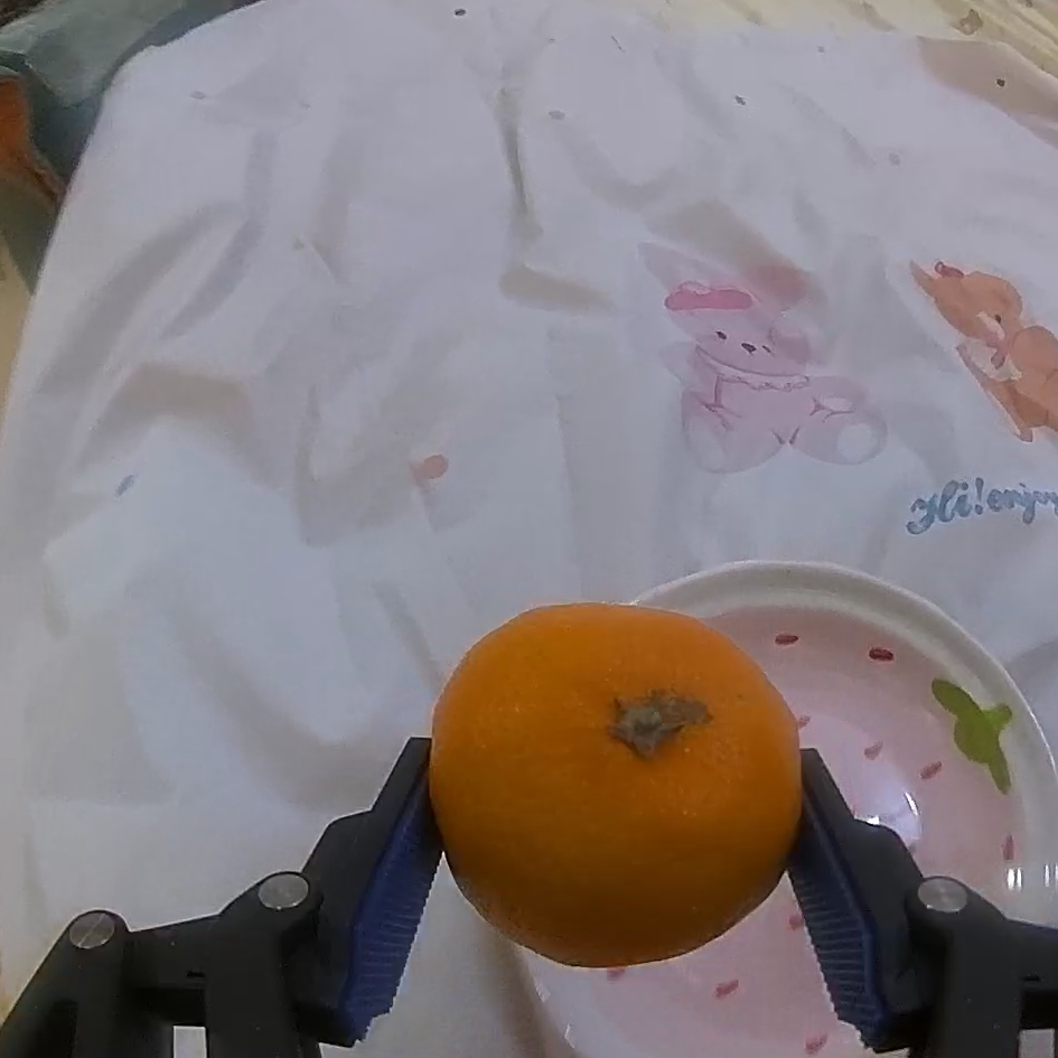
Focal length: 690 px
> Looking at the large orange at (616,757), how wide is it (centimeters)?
Approximately 5.3 centimeters
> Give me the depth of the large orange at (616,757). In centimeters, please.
Approximately 8.5 centimeters
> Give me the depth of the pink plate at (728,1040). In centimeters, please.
Approximately 17.9 centimeters
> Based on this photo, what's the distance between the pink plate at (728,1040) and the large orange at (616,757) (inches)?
Approximately 6.2 inches
